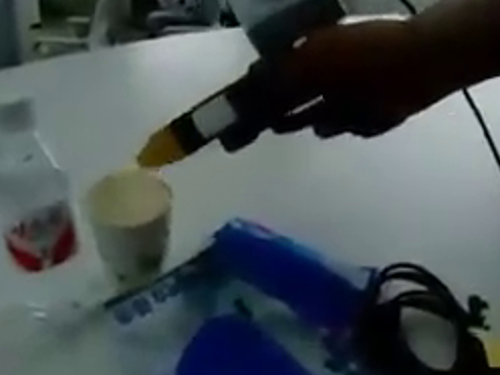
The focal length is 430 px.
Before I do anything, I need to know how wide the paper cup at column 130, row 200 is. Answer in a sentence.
The paper cup at column 130, row 200 has a width of 2.2 inches.
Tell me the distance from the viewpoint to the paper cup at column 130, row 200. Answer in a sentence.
By my estimate, the paper cup at column 130, row 200 is 12.2 inches from the camera.
